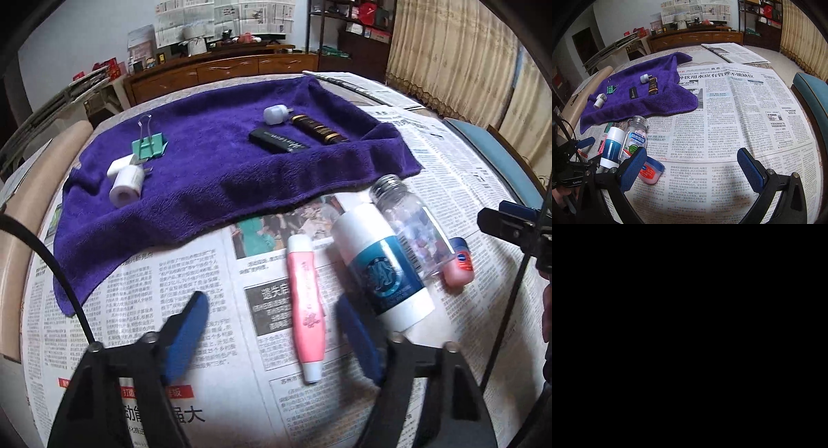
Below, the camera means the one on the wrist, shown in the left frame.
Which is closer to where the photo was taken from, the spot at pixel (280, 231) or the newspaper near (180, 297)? newspaper near (180, 297)
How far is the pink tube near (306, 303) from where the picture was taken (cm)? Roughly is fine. 11
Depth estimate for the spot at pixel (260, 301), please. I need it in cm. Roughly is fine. 12
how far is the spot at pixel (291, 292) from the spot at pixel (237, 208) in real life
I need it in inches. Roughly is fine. 3
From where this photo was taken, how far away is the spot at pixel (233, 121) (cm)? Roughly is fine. 23
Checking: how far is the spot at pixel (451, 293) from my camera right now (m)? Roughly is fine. 0.12
